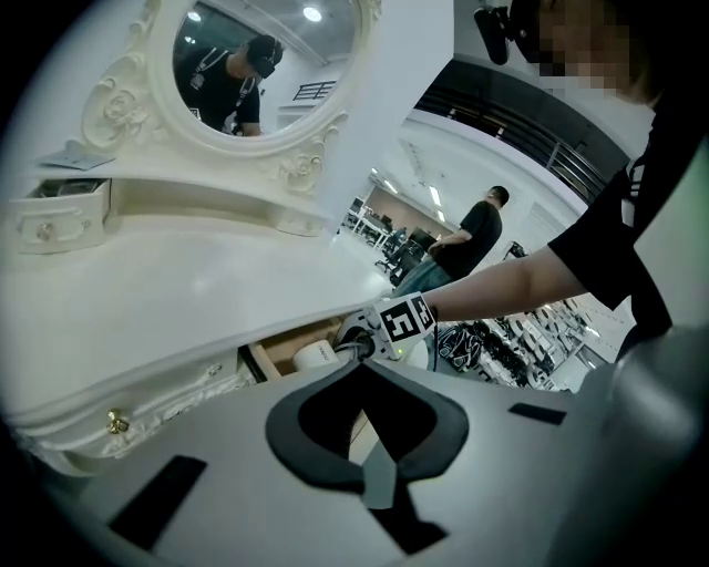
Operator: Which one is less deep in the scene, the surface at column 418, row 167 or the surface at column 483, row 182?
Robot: surface at column 483, row 182
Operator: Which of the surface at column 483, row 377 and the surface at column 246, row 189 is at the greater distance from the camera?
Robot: surface at column 483, row 377
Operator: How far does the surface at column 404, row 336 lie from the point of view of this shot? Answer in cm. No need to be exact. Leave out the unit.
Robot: 24
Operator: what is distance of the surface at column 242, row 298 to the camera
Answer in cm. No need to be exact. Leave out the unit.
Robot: 21
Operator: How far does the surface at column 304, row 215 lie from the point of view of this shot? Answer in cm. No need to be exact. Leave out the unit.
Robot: 46
